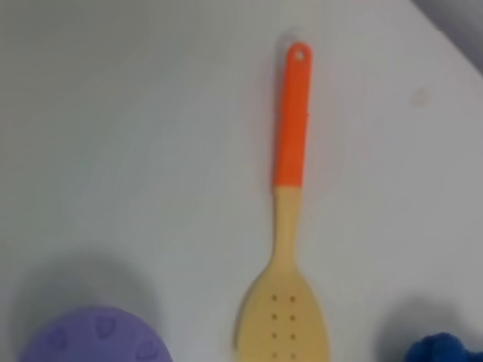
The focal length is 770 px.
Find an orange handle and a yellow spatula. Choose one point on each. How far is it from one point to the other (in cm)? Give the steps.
Orange handle: pixel (292, 129), depth ~ 41.7 cm
Yellow spatula: pixel (280, 330), depth ~ 40.6 cm
Gap in the image plane ~ 10.8 cm
Depth gap = 41.7 - 40.6 = 1.1 cm
Distance = sqrt(gap in the image plane**2 + depth gap**2) = sqrt(10.8**2 + 1.1**2) = 10.9 cm
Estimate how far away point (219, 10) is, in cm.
43.7
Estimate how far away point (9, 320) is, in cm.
41.2
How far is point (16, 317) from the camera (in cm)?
41.2
